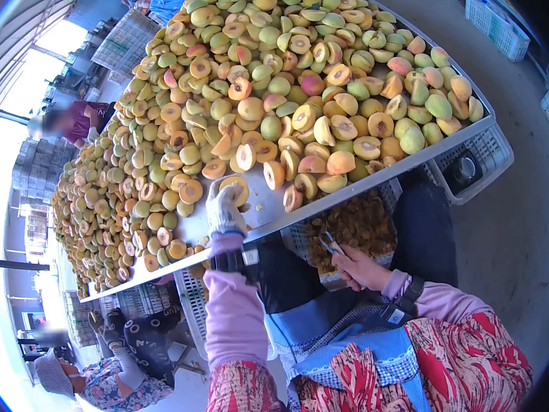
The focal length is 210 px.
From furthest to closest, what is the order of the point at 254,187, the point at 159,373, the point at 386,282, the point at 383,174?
the point at 159,373
the point at 254,187
the point at 383,174
the point at 386,282

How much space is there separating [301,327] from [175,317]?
29.72 inches

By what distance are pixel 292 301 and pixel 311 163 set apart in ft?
0.890

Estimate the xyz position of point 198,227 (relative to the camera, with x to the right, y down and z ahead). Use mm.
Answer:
(-212, 60, 563)

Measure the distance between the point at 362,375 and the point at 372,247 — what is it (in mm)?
544

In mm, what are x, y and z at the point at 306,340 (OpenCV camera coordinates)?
(67, 267, 357)

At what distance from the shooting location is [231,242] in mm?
357

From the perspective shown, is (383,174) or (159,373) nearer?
(383,174)

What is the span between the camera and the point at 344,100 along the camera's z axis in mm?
393

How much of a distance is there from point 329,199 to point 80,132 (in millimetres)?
2115

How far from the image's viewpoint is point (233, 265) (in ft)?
1.127

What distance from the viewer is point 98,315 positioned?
756mm

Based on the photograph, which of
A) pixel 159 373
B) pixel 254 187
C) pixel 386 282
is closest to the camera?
pixel 386 282

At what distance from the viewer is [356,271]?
34.0 centimetres

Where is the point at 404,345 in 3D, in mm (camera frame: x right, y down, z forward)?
(172, 177, 188)

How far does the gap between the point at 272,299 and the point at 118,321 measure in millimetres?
1250

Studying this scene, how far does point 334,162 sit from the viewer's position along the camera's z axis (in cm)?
37.3

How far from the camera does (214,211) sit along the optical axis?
0.373 m

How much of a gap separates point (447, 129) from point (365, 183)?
0.760 ft

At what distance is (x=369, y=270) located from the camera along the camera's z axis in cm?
33.0

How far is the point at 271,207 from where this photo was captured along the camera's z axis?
0.479 meters

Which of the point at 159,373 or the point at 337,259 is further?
the point at 159,373

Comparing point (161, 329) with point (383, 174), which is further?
point (161, 329)
